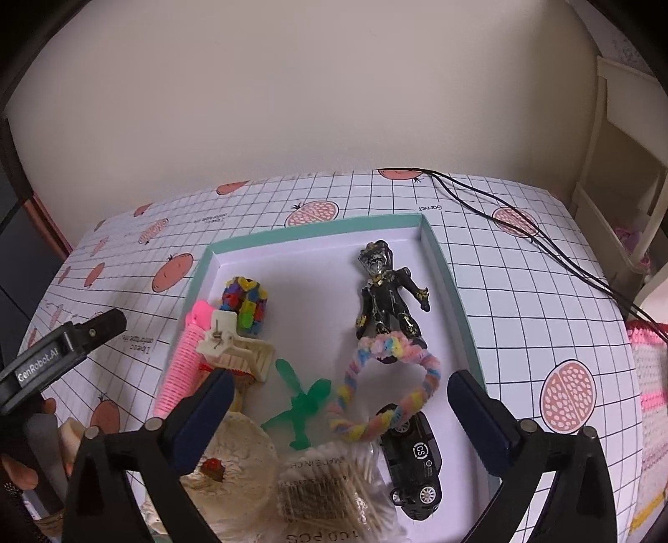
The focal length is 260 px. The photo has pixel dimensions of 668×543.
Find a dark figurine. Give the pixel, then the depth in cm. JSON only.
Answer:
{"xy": [386, 299], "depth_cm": 17.9}

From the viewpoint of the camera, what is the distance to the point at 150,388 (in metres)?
0.190

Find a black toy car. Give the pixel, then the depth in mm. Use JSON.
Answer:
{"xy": [411, 468], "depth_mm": 109}

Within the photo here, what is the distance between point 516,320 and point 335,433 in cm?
17.4

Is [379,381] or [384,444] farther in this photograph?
[379,381]

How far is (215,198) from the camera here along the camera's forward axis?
0.393 m

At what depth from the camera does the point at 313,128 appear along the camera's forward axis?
1.180ft

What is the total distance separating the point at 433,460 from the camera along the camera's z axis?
0.368ft

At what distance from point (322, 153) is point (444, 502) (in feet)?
1.558

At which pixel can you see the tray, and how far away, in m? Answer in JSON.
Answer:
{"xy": [447, 276], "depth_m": 0.188}

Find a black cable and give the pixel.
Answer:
(552, 253)

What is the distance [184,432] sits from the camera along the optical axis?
6.1cm

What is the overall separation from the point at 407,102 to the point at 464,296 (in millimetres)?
310

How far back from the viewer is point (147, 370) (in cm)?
20.3

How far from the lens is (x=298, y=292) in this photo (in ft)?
0.758

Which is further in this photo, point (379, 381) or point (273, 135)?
point (273, 135)

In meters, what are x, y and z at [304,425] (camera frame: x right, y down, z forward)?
(-0.023, 0.090, 0.160)

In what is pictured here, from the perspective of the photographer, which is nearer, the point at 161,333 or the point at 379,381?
the point at 379,381

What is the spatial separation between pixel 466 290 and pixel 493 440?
0.170 metres

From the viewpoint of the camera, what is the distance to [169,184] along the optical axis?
46.0 centimetres

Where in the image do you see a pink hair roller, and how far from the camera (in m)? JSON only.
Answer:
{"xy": [182, 364], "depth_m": 0.163}

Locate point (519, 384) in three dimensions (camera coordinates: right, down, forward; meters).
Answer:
(0.137, 0.068, 0.150)

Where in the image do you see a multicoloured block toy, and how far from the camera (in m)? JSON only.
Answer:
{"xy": [244, 303], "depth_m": 0.192}
